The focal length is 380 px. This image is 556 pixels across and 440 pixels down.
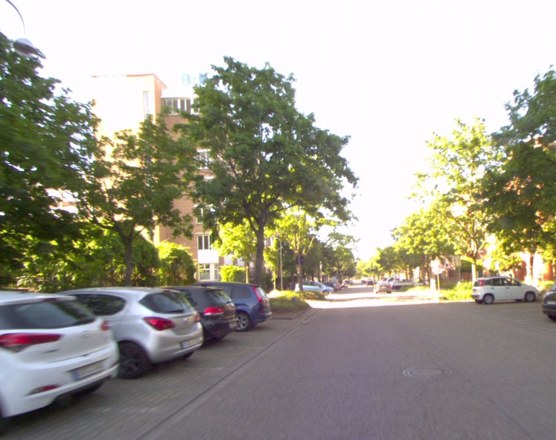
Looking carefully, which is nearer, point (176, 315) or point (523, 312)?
point (176, 315)

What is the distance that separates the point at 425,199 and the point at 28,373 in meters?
24.8

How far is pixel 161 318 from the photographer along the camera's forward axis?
22.3 feet

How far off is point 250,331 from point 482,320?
8979mm

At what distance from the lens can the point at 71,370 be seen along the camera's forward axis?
4732mm

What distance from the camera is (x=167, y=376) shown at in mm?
7085

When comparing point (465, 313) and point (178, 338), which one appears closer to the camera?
point (178, 338)

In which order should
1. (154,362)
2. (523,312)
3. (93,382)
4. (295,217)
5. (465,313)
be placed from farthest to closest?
(295,217) > (465,313) > (523,312) > (154,362) > (93,382)

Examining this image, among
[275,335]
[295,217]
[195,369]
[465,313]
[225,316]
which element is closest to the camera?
[195,369]

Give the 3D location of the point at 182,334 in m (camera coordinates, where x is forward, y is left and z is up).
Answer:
(6.99, 1.64, -2.05)

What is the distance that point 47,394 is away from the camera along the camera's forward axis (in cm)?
431

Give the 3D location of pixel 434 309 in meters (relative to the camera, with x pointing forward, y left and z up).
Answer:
(18.98, -8.46, -4.76)

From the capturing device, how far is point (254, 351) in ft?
30.5

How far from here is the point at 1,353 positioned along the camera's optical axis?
4.25 m

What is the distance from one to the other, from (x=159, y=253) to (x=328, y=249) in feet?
147

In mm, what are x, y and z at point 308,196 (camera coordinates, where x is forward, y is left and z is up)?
(16102, -1400, 912)

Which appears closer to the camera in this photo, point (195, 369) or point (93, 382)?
point (93, 382)

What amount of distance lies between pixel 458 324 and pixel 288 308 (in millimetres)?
8588

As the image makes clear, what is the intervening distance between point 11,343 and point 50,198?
1563 centimetres

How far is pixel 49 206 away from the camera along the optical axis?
51.0 feet

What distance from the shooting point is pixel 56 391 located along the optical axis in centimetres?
441

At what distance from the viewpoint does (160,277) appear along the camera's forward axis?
3582cm

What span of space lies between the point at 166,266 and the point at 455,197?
25.8 meters
